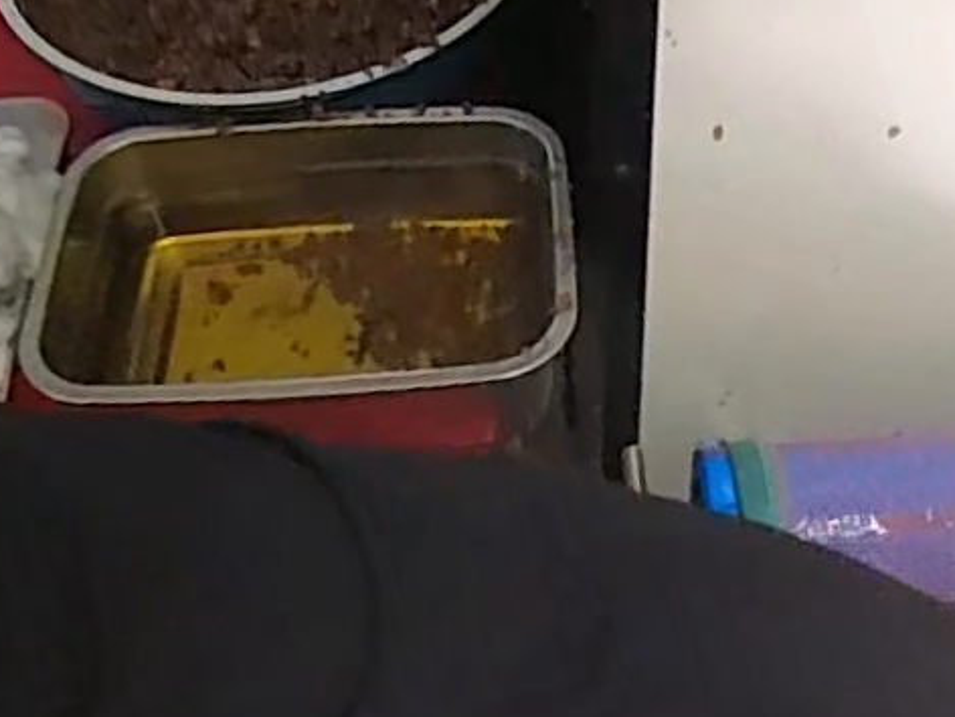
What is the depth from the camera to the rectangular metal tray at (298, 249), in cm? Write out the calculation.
Opposite edges: (32, 285), (578, 281)
Actual size across the line of sight ≈ 23.4 cm
Size in the image = sqrt((578 - 32)^2 + (285 - 281)^2) = 546 px
Focal length ≈ 1180 px
Depth = focal length * actual size / size in the image = 1180 * 23.4 / 546 = 50.6 cm
